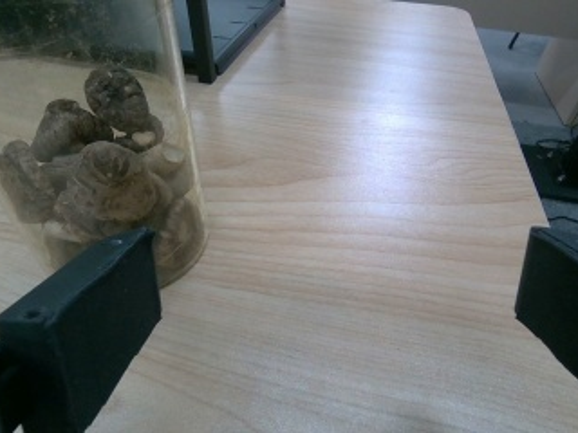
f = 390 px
Measured from the camera, the closer of pixel (130, 332) and the lumpy jar at (109, 179) is pixel (130, 332).
The distance from the camera to pixel (102, 377) is 0.070 metres.
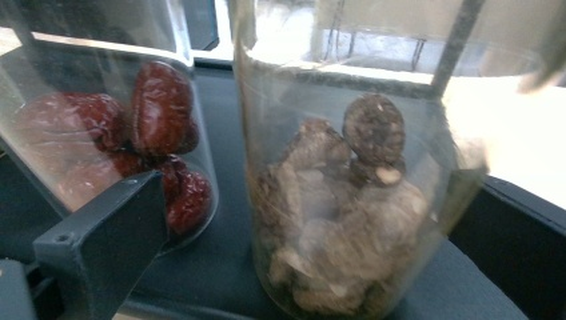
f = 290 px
Measured from the camera, the closer of pixel (43, 202) and pixel (199, 306) is pixel (199, 306).
The distance from the camera to pixel (514, 148) is 0.195 metres.
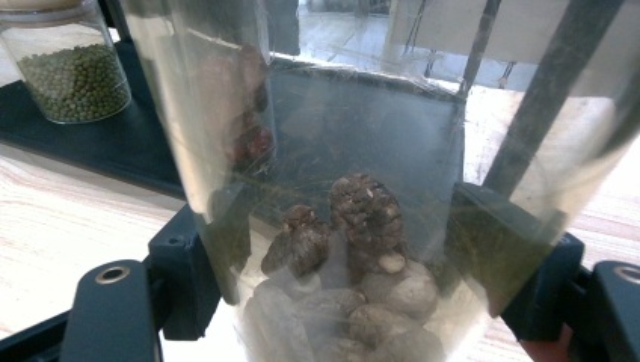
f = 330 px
Measured from the camera, the closer of pixel (144, 208) and pixel (115, 141) is pixel (144, 208).
The distance from the camera to pixel (607, 187) is 0.224 metres.
